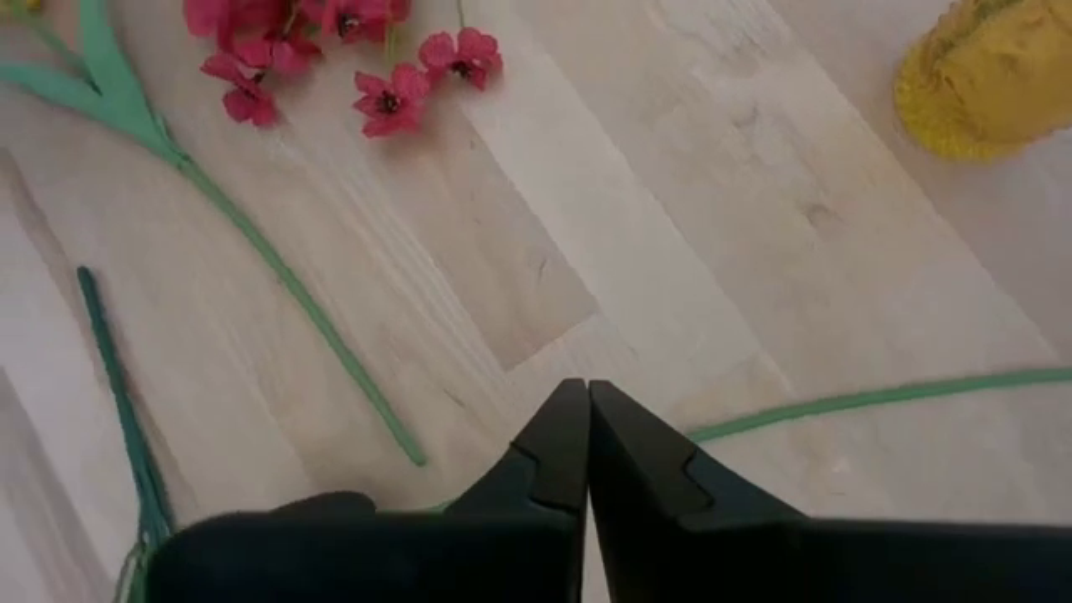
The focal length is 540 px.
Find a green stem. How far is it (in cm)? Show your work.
Location: (191, 170)
Opposite edges: (186, 158), (427, 458)
Size in the image = √((427 - 186)² + (458 - 158)²) = 385 px
Actual size ≈ 17.6 cm
Distance from the camera = focal length × actual size / size in the image = 540 × 17.6 / 385 = 24.7 cm
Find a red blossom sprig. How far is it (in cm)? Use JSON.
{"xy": [262, 30], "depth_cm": 24.1}
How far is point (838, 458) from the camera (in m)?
0.216
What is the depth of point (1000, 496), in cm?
21.1
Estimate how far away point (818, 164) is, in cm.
23.1
